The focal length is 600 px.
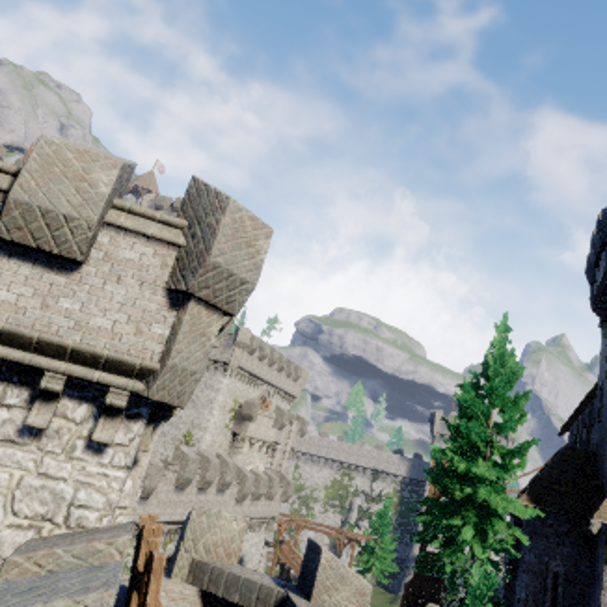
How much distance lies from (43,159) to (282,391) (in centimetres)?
6545

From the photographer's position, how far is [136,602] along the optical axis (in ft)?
29.7

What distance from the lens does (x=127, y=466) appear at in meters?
10.8

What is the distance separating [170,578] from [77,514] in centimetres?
519

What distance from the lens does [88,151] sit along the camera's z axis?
10.4 meters

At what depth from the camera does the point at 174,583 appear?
14.5 meters

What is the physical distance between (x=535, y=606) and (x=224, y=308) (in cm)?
2383

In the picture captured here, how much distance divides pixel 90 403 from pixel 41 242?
8.98 feet

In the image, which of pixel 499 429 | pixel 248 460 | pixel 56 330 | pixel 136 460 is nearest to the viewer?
pixel 56 330

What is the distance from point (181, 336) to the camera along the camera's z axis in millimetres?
10563

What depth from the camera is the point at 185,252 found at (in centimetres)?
1079

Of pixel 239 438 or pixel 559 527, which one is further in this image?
pixel 239 438

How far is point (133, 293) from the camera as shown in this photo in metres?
10.6

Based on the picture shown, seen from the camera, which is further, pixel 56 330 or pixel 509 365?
pixel 509 365

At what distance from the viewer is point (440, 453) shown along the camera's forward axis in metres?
25.9

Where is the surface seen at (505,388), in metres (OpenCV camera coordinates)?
(8.85, 3.55, 25.69)

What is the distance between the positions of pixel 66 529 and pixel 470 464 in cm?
1796

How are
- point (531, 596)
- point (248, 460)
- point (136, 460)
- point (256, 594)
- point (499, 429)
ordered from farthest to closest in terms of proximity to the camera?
point (248, 460), point (531, 596), point (499, 429), point (256, 594), point (136, 460)

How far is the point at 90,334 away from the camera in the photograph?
1040 centimetres

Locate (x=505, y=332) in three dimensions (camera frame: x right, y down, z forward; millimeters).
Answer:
(9630, 1268, 27638)

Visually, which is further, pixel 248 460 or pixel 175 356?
pixel 248 460

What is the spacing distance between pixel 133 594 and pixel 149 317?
3981 mm

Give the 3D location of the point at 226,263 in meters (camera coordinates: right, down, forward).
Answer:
(-1.29, -0.77, 10.73)
